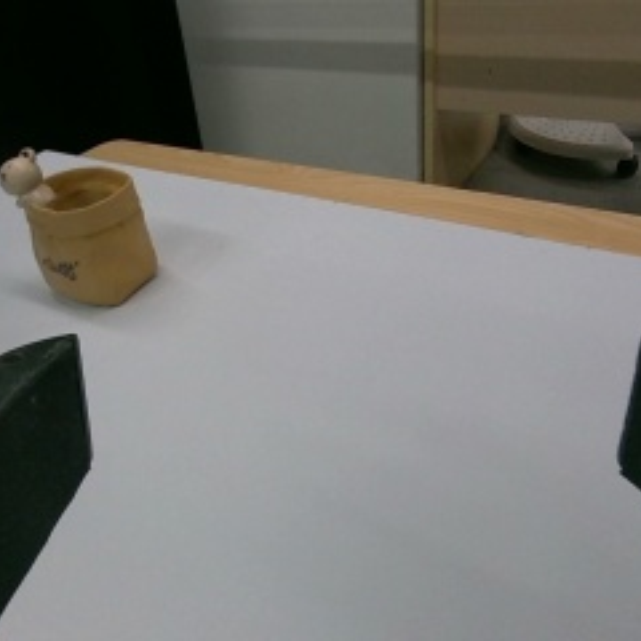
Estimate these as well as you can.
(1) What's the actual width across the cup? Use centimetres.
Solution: approximately 7.7 cm
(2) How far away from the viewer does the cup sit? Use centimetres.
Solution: approximately 37.3 cm
